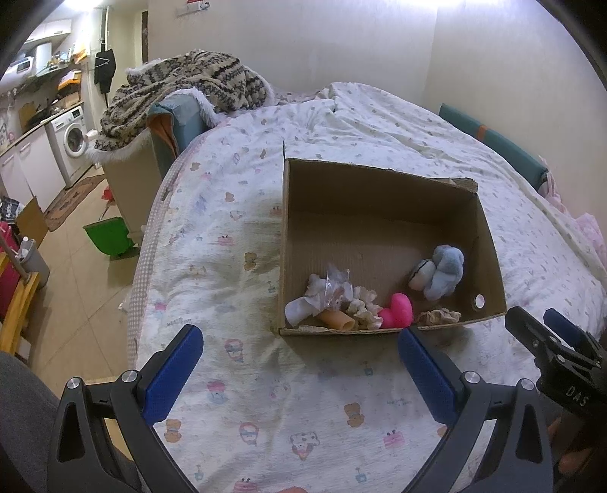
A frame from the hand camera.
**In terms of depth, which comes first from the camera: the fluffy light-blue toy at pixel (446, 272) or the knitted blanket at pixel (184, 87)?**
The fluffy light-blue toy is closer.

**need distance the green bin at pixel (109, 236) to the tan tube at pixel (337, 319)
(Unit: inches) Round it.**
Approximately 43 in.

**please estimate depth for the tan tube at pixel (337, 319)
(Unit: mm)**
I'd say 253 mm.

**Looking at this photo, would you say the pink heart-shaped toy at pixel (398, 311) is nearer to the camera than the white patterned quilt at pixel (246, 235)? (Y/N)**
Y

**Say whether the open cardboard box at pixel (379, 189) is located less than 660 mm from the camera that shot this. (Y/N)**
Y

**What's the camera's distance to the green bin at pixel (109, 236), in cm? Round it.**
Maybe 81 cm.

